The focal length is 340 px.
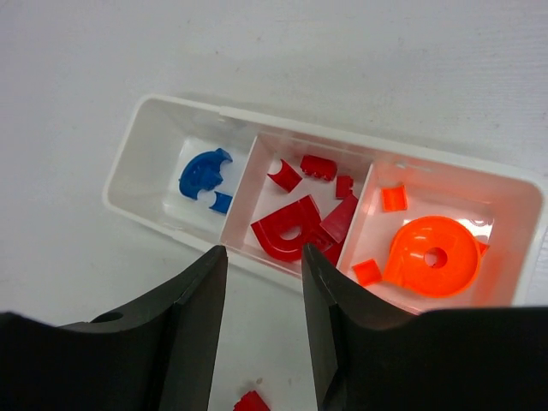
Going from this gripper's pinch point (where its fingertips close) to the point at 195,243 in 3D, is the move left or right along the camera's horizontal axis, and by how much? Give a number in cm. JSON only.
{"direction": "left", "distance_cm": 4.8}

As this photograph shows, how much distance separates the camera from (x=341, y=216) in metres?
0.232

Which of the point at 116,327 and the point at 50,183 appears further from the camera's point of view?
the point at 50,183

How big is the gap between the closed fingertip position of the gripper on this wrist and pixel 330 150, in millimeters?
104

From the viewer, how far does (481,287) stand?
0.633 feet

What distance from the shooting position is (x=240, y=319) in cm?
27.0

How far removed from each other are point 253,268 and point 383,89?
171mm

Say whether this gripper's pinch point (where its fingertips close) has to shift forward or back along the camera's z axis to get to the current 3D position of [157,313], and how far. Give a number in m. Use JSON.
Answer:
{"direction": "back", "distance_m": 0.073}

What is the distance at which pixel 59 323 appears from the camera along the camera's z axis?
33.9 cm

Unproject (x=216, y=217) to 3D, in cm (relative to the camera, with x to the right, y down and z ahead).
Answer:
(-5.1, 0.9, 29.2)

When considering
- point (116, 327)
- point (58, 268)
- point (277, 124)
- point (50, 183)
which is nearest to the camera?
point (116, 327)

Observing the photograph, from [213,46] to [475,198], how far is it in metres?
0.270

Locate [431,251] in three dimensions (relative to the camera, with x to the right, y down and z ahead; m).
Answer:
(0.096, 0.026, 0.206)

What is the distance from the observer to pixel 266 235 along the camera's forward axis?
9.90 inches

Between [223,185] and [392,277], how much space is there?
0.160 m

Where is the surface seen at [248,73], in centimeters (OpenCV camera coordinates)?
(-2.5, -12.4, 31.1)

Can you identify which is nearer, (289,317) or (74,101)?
(289,317)

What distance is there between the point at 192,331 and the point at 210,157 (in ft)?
0.672

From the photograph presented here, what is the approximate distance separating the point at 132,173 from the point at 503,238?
269 mm

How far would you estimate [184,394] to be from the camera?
0.080 metres

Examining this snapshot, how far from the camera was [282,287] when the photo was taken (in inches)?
10.30

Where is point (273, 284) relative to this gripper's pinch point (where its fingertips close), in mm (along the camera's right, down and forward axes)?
(4, 41, 116)

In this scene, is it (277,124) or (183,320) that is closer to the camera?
(183,320)

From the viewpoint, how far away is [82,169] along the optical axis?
36.9 cm

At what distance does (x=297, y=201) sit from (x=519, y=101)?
165 mm

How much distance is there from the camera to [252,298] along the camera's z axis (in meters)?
0.270

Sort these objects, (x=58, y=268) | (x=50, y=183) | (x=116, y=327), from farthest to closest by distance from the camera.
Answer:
(x=50, y=183) > (x=58, y=268) > (x=116, y=327)
